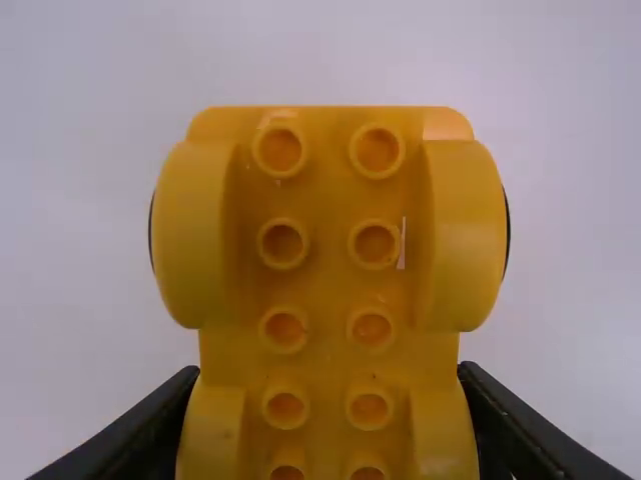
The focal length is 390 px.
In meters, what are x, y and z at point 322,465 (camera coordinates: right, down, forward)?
(-0.001, 0.045, 0.079)

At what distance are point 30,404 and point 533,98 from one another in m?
0.312

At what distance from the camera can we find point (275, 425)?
73mm

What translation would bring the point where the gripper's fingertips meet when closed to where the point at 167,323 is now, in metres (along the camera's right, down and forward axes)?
(-0.086, 0.008, 0.111)

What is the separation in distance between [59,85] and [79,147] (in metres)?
0.030

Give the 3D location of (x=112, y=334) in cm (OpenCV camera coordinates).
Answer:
(-11.8, 4.9, 21.1)

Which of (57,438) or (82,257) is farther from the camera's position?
(57,438)

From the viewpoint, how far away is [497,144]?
17.0 centimetres

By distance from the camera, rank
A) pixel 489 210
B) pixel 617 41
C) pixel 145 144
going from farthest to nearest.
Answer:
pixel 145 144 → pixel 617 41 → pixel 489 210

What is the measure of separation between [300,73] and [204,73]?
44 millimetres

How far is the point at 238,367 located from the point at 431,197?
48 millimetres

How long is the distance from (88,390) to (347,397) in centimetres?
21.1

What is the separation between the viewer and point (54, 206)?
199 millimetres

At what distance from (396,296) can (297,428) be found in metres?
0.033

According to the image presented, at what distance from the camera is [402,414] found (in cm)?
7.6

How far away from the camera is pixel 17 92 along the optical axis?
0.618ft

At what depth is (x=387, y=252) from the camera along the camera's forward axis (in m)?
0.071

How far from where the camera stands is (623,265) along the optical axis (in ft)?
0.574

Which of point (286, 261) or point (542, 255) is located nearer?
point (286, 261)

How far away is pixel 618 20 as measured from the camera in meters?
0.155

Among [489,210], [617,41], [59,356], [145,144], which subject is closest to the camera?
[489,210]

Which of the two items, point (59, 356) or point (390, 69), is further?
point (59, 356)

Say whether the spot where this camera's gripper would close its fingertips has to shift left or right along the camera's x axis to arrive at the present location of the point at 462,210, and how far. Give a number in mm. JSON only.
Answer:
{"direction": "right", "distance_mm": 21}

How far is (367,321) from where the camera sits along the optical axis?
74 millimetres

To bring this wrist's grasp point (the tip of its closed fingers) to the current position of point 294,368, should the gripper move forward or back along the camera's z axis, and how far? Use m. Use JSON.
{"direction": "back", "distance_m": 0.019}

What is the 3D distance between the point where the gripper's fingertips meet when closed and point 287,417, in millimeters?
22

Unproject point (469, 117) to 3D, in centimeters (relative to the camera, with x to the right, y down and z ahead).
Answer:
(6.1, -5.5, 16.9)
